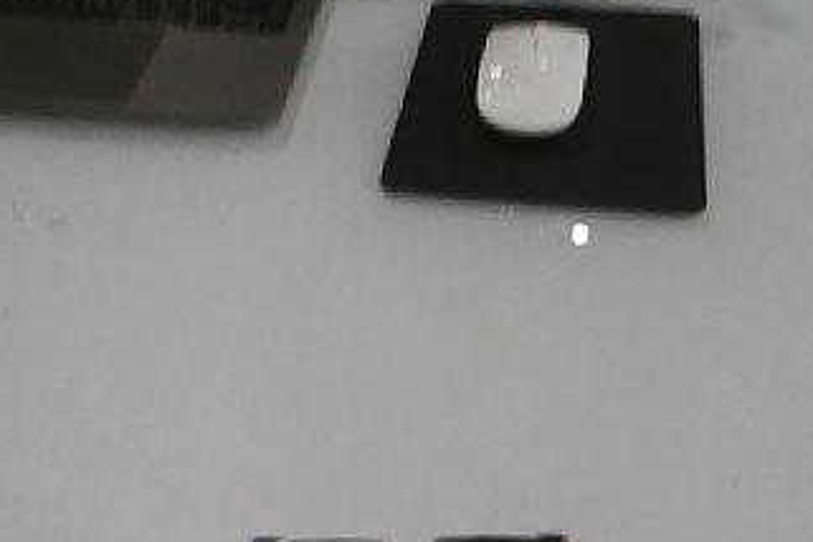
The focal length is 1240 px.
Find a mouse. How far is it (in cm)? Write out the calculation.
Position in the image: (535, 62)
Opposite edges: (477, 78), (586, 78)
Size in pixels = 586 − 477 = 109 px
True size ≈ 5.8 cm
Distance from the camera = focal length × true size / size in pixels = 1240 × 5.8 / 109 = 66.0 cm
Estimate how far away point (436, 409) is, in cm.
51.4
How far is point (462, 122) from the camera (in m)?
0.683
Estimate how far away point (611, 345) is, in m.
0.543
